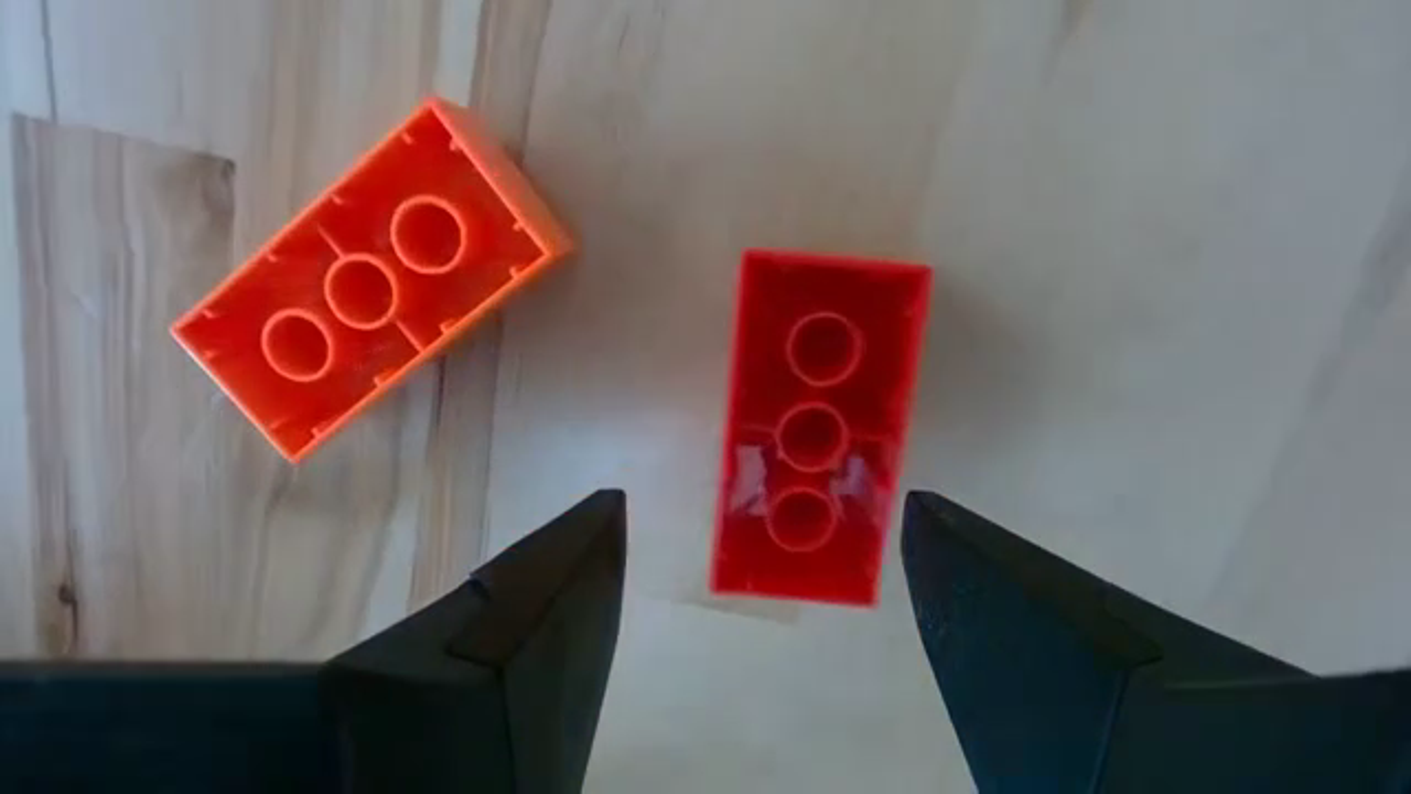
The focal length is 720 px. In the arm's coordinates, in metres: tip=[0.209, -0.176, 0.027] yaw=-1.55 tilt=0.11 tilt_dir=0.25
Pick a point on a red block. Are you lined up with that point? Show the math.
Red block: at (814, 424)
Going straight down, the gripper lands at: (770, 484)
Error right in the picture ~ 0.008 m
Error up in the picture ~ 0.011 m
Picture right, in the arm's axes = (cos(yaw), sin(yaw)) = (cos(-1.55), sin(-1.55)) = (0.021, -1.000)
Picture up, in the arm's axes = (-sin(yaw), cos(yaw)) = (1.000, 0.021)
Move = error right * picture right + error up * picture up = 0.008 * (0.021, -1.000) + 0.011 * (1.000, 0.021) = (0.011, -0.008) m
New position = tip + move = (0.209, -0.176) + (0.011, -0.008) = (0.220, -0.184) m
Distance to move = sqrt(0.011**2 + (-0.008)**2) = 0.014 m
Lined up (within 0.02 m)? 0.014 < 0.02, so yes
